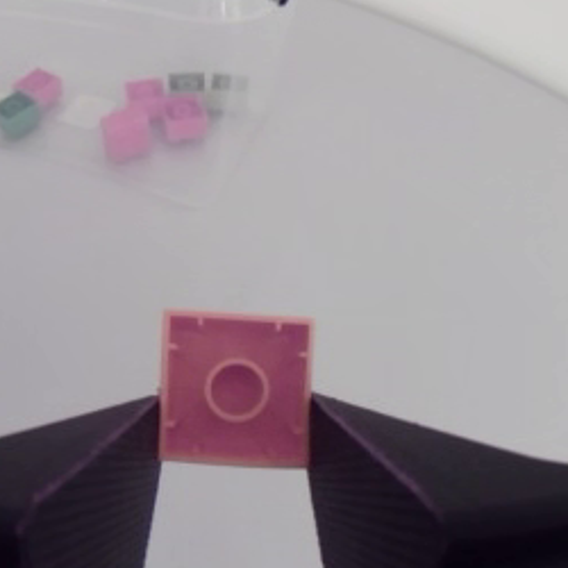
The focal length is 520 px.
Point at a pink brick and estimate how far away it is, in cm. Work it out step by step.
Pixel: (232, 355)
Edges: (161, 386), (309, 392)
Size in pixels = √((309 - 161)² + (392 - 386)²) = 148 px
Actual size ≈ 2.9 cm
Distance = focal length × actual size / size in pixels = 520 × 2.9 / 148 = 10.2 cm
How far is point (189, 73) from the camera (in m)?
0.257
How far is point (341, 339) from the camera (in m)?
0.307
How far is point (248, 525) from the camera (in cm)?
24.2
